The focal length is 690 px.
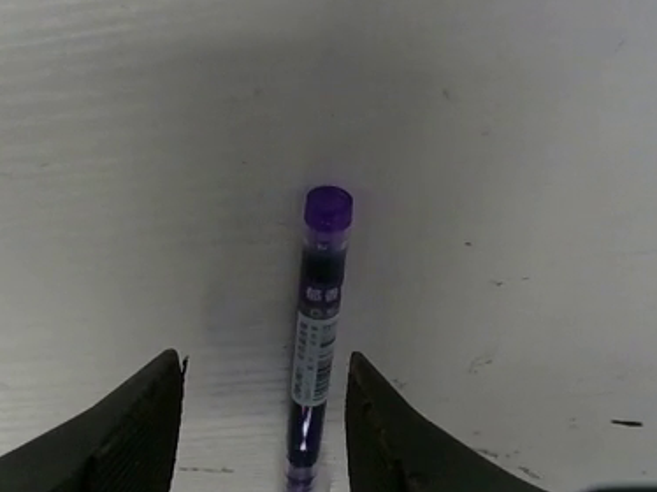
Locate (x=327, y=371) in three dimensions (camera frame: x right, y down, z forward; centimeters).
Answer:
(0.0, 3.1, 16.7)

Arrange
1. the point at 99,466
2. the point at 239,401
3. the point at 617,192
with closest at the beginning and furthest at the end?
the point at 99,466 < the point at 617,192 < the point at 239,401

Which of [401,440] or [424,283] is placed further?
[424,283]

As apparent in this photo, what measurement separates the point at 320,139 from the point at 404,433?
0.195 ft

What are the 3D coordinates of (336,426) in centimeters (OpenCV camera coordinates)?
(0.2, 5.0, 18.9)

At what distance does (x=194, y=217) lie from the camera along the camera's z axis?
0.466 ft

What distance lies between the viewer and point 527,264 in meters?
0.157

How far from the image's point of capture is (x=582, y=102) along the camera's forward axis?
132mm

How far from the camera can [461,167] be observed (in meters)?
0.139

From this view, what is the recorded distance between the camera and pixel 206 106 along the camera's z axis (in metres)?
0.127

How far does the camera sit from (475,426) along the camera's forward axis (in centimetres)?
19.4

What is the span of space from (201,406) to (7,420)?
5.3cm

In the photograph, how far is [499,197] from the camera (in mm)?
145

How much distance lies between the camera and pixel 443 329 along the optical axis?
168mm

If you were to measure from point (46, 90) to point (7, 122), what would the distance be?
0.034 feet

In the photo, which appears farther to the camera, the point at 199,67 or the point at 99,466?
the point at 199,67

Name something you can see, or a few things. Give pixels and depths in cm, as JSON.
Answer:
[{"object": "thin pen", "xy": [317, 320], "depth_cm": 15.4}]

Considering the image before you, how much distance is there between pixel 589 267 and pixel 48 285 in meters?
0.122
